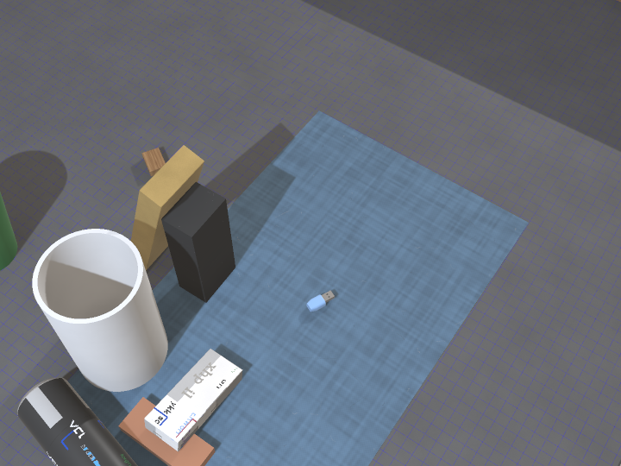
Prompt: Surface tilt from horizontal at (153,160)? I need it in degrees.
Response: 0 degrees

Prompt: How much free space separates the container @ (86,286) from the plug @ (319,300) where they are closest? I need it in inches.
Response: 5.8 inches

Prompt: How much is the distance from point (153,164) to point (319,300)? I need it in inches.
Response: 10.3 inches

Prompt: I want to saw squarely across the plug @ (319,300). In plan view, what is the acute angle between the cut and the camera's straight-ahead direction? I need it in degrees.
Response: 31 degrees

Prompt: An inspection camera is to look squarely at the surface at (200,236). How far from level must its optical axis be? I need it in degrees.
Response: 0 degrees

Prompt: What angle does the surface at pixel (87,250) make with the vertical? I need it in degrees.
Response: 0 degrees

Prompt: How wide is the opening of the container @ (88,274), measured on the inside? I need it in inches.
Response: 3.3 inches

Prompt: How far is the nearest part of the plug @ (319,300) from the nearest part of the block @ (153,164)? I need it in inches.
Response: 9.5 inches

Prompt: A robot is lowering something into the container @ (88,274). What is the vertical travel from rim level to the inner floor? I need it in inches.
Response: 5.6 inches

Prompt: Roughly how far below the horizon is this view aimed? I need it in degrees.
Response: 57 degrees

